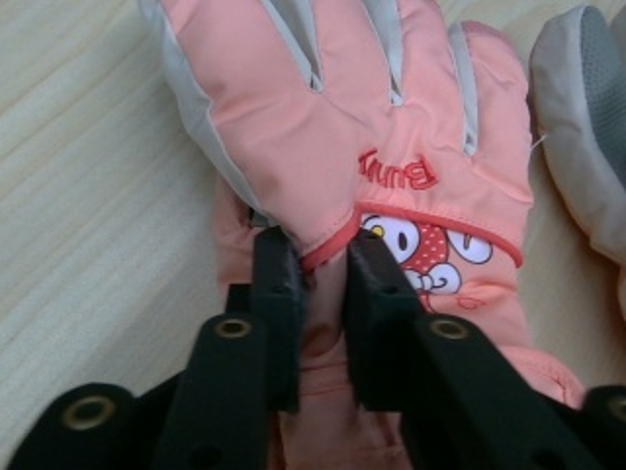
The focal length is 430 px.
Depth comparison of the surface at column 448, row 91 and the surface at column 392, row 290: the farther is the surface at column 448, row 91.
From the lens, the surface at column 562, row 355 is about 14 cm away.
Measured from the camera, the surface at column 562, row 345 is 14 cm away.
